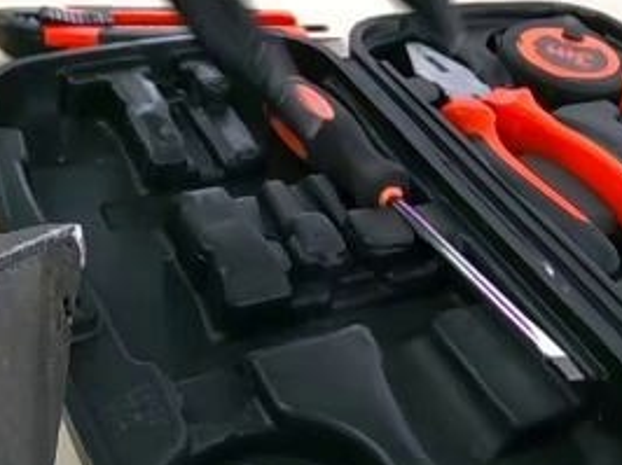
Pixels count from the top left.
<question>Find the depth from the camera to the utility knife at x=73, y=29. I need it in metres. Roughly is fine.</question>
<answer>roughly 0.38 m</answer>
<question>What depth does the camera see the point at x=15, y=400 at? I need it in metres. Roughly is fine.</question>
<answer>roughly 0.08 m</answer>
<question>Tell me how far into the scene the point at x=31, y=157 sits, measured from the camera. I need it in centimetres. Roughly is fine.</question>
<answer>roughly 31 cm</answer>
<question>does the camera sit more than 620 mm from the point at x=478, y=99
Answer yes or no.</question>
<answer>no</answer>
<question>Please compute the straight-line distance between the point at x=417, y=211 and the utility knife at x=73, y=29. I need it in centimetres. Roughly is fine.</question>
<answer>roughly 18 cm</answer>
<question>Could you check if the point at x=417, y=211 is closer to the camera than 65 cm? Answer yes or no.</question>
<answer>yes</answer>
